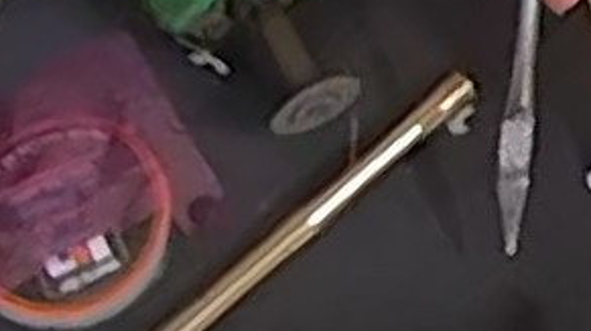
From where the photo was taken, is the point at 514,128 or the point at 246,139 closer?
the point at 514,128

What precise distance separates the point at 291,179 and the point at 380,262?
2.8cm

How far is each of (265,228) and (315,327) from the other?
2.5cm

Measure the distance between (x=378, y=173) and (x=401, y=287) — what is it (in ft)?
0.089

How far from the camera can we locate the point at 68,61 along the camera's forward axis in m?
0.323

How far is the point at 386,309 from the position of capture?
1.037 feet

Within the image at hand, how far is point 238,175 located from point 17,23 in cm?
6.5

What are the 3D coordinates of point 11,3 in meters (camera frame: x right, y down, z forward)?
(-0.067, -0.039, 0.332)

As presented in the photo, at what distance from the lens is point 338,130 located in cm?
31.6

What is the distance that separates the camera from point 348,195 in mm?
310

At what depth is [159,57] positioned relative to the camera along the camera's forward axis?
326 mm

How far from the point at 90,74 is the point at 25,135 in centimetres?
2.0

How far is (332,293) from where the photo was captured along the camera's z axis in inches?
12.35

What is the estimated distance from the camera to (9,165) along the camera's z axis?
0.317 meters

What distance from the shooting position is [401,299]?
31.7cm

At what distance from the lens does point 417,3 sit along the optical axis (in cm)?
32.8

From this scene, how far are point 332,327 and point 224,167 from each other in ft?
0.145

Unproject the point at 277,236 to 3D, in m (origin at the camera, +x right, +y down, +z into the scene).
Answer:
(-0.004, 0.016, 0.308)

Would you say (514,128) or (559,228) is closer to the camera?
(514,128)

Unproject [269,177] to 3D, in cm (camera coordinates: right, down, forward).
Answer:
(-0.6, 0.3, 31.8)
